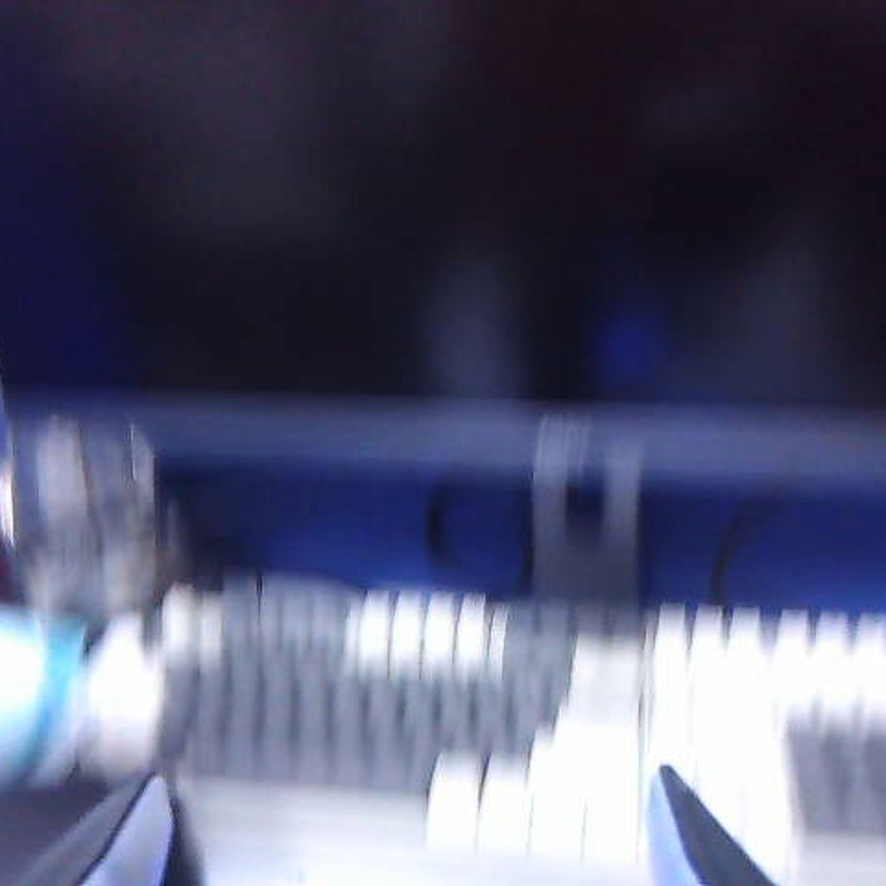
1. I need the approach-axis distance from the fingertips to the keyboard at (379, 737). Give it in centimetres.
21.0 cm
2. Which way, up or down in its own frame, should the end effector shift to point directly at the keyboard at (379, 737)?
down
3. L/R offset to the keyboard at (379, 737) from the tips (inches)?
left: 1.9 in
